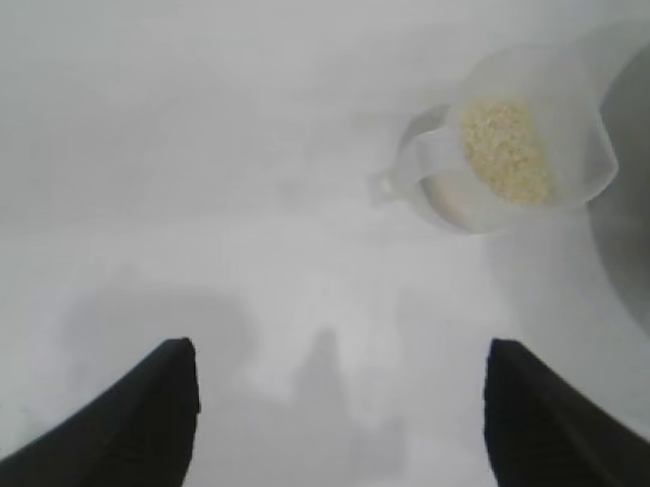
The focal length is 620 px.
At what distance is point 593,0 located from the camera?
1.117ft

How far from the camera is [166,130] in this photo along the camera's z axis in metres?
0.310

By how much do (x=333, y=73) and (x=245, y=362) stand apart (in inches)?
6.03

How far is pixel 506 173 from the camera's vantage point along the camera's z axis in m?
0.285

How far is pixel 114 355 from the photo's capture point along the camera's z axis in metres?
0.289

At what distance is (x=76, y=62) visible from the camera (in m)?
0.312

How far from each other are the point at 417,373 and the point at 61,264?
0.176 meters

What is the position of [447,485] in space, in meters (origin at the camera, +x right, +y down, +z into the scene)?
(0.058, 0.113, 0.291)

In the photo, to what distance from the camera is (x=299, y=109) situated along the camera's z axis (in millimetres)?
317

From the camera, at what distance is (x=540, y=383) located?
99mm

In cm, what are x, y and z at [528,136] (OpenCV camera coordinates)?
(9.6, -5.1, 29.1)

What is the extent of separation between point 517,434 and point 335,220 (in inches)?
8.34

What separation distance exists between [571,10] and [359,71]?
0.409 feet

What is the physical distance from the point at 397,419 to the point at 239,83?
0.184 meters

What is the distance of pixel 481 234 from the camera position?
314 mm

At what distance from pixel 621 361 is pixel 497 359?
0.757 feet

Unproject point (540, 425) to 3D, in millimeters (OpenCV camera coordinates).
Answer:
(33, 28, 94)

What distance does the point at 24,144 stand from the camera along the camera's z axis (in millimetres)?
303
